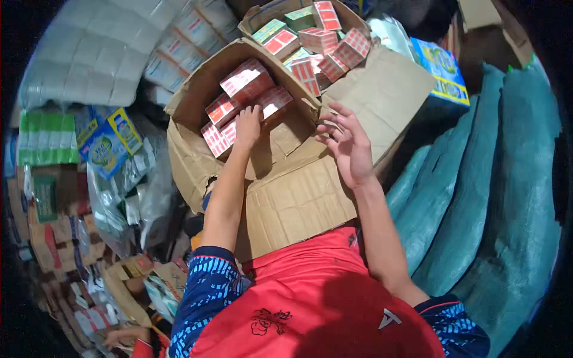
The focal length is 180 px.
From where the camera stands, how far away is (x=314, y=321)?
0.193 meters

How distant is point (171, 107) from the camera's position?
44.9cm

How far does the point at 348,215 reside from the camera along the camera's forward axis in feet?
1.156

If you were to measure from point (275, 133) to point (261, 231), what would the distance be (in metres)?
0.392

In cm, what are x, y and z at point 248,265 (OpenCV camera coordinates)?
(-9.0, 19.8, 38.8)

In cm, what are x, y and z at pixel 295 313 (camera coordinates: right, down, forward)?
(1.4, 19.5, 21.6)

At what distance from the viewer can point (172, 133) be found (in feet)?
1.571

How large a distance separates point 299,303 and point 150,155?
0.805m

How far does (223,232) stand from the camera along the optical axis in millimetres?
296

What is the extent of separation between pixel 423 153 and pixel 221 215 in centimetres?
77.8

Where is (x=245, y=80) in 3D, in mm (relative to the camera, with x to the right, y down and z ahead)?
(-116, -282, 460)

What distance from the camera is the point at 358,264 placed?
1.082 feet

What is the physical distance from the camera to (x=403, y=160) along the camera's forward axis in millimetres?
675

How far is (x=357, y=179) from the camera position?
285 millimetres

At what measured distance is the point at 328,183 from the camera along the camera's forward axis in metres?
0.375

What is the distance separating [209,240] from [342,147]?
29.8cm

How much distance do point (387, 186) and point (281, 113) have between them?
1.703ft

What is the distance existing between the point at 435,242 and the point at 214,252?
0.519m
